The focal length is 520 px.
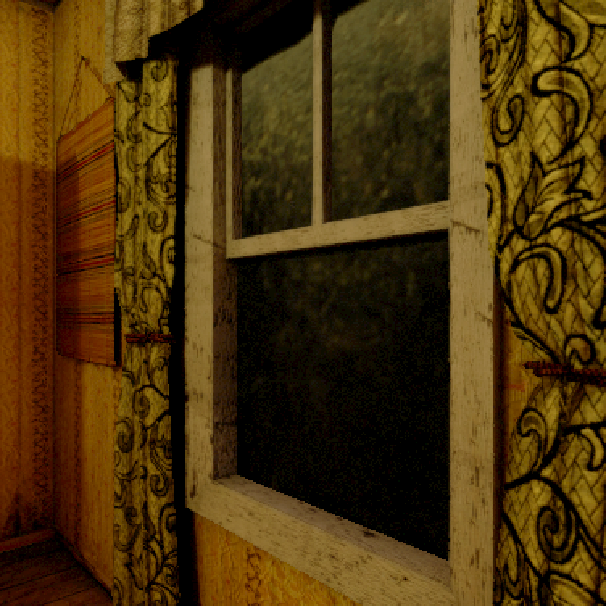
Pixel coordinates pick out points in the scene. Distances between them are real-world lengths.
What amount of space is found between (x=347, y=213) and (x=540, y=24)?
645mm

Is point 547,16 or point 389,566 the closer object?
point 547,16

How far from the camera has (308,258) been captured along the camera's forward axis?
1.44 meters

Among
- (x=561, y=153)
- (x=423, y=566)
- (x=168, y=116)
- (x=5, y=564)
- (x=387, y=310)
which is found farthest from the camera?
(x=5, y=564)

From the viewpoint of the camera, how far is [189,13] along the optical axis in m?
1.43

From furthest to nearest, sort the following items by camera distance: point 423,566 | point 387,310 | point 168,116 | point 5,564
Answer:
point 5,564 → point 168,116 → point 387,310 → point 423,566

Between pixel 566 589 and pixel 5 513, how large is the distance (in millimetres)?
2795

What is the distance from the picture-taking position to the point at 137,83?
1.80 m

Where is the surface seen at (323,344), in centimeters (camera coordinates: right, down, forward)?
(5, 11, 139)

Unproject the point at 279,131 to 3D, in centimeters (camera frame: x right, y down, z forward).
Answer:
(-7, -51, 154)

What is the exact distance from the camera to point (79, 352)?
2422 mm

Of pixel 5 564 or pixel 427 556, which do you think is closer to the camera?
pixel 427 556

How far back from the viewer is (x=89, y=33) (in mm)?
2440

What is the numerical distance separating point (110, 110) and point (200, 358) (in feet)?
4.00

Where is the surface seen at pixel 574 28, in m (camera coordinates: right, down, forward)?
(0.38, -0.38, 0.74)

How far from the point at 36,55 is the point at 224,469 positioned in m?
2.48

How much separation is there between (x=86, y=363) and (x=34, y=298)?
1.95 feet

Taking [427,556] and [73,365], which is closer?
[427,556]

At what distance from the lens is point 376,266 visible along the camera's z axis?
126cm

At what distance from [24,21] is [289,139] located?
7.06 ft

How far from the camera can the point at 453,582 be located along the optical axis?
3.23ft

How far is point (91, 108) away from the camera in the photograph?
2418mm

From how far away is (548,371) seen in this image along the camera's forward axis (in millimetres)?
777
